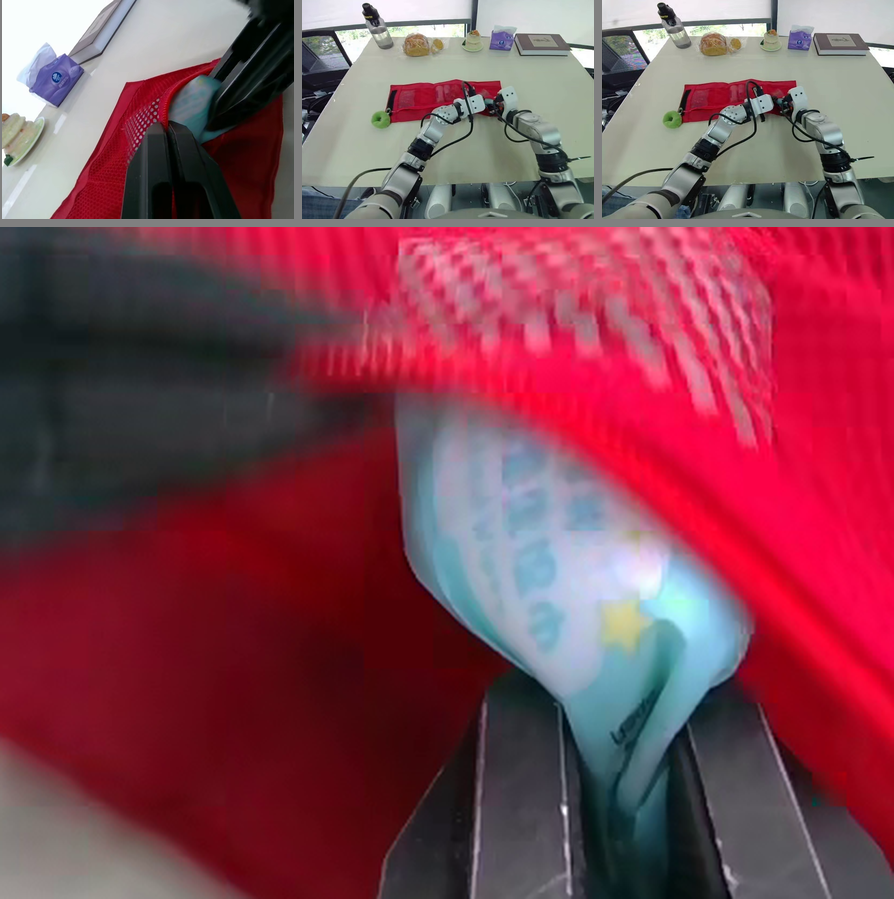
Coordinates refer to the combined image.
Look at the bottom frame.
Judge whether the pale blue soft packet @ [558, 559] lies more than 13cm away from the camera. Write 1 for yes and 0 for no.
0

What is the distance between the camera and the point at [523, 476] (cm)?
7.0

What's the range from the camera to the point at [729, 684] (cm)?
7.0

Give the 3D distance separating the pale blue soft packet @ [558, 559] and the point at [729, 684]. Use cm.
1.8

